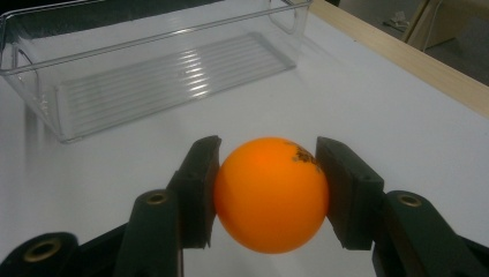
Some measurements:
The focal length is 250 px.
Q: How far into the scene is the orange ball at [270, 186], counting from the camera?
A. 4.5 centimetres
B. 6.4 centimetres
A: B. 6.4 centimetres
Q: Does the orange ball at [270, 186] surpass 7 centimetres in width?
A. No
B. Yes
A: A. No
